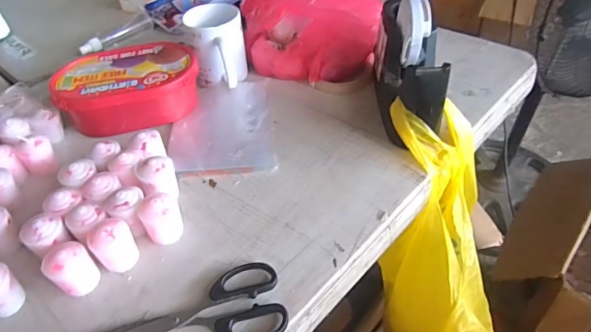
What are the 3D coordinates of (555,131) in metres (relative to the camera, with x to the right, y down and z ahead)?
(0.982, -0.128, 1.660)

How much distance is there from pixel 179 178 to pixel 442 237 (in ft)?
1.042

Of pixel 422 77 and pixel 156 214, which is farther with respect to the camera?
pixel 422 77

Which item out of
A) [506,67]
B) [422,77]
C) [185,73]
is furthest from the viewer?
[506,67]

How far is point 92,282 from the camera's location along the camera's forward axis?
0.393 meters

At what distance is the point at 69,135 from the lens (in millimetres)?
566

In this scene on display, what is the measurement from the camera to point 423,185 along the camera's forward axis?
0.478 metres

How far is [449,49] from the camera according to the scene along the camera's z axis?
668 mm

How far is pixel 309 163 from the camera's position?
1.649 ft

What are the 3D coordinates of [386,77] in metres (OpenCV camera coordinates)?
(0.113, -0.110, 0.536)

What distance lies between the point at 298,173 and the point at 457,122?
0.194 metres

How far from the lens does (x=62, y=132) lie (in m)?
0.559

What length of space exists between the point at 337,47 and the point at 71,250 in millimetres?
407

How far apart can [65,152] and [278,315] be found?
377 millimetres

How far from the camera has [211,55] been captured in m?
0.594

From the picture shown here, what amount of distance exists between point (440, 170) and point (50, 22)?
867 mm

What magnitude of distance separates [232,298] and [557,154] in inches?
60.84

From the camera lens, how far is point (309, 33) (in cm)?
58.8

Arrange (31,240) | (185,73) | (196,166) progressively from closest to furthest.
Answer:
(31,240) < (196,166) < (185,73)

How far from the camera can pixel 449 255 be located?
0.504m

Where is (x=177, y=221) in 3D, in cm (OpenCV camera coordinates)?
(-12.2, 5.7, 42.4)

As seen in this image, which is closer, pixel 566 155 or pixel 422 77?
pixel 422 77

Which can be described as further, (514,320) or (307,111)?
(514,320)
